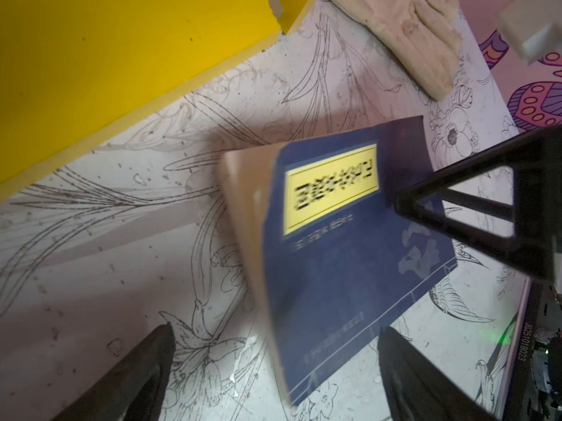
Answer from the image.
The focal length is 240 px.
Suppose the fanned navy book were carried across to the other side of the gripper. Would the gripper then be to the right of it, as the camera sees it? yes
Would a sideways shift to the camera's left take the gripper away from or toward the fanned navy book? away from
